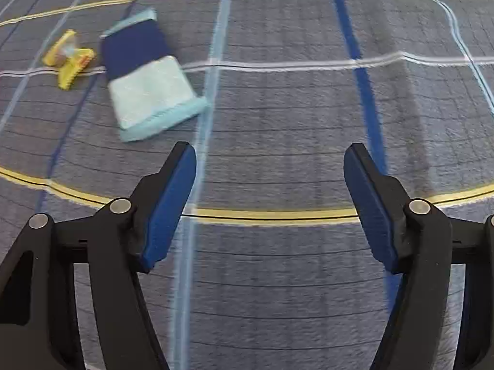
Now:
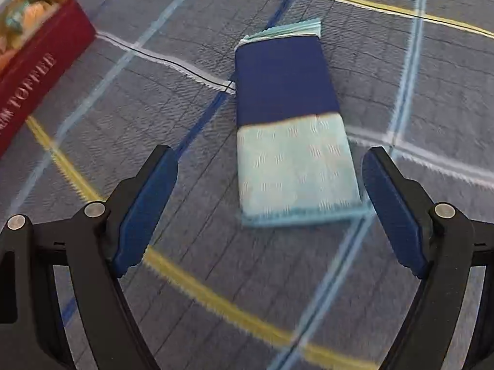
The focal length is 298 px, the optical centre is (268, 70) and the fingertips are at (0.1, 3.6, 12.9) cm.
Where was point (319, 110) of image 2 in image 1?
[158, 57]
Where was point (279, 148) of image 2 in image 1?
[137, 85]
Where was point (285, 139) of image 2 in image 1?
[140, 79]
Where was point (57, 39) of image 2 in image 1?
out of view
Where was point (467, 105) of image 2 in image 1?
[269, 29]
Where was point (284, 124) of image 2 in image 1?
[137, 71]
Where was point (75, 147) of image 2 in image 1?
[1, 154]
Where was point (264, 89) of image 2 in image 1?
[121, 58]
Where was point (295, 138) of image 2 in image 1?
[145, 77]
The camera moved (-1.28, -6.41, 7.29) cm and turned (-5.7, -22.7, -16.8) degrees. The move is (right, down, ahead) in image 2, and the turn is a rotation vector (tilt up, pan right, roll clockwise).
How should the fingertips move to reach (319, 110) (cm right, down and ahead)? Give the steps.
Same point in image 1: (158, 57)
Lens distortion: small
Without the rotation = (158, 57) rotated by (5.7, 22.7, 16.8) degrees = (291, 16)
Shift in y = 16 - 110 = -94 px
Pixels from centre = 16 - 70 = -54 px
Depth = (focal length * move down - pixels from centre * move ahead) / shift = (298 * (-6.41) - (-54) * 7.29) / (-94) = (-1910.18 - (-393.66)) / (-94) = -1516.52 / (-94) = 16.1 cm
Right of the camera = (x - centre x) * depth / focal length = (319 - 268) * 16.1 / 298 = 2.8 cm
Down from the camera = (y - centre y) * depth / focal length = (110 - 70) * 16.1 / 298 = 2.2 cm
From the fingertips = (right, down, depth) - fingertips = (2.8, 2.2, 16.1) - (0.1, 3.6, 12.9) = (2.7, -1.4, 3.2) cm
Between the fingers? no
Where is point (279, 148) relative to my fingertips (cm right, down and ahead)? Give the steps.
Same point in image 1: (137, 85)
Lens distortion: small
Without the rotation = (137, 85) rotated by (5.7, 22.7, 16.8) degrees = (266, 36)
Shift in y = 36 - 148 = -112 px
Pixels from centre = 36 - 70 = -34 px
Depth = (focal length * move down - pixels from centre * move ahead) / shift = (298 * (-6.41) - (-34) * 7.29) / (-112) = (-1910.18 - (-247.86)) / (-112) = -1662.32 / (-112) = 14.8 cm
Right of the camera = (x - centre x) * depth / focal length = (279 - 268) * 14.8 / 298 = 0.5 cm
Down from the camera = (y - centre y) * depth / focal length = (148 - 70) * 14.8 / 298 = 3.9 cm
From the fingertips = (right, down, depth) - fingertips = (0.5, 3.9, 14.8) - (0.1, 3.6, 12.9) = (0.4, 0.3, 1.9) cm
Between the fingers? no
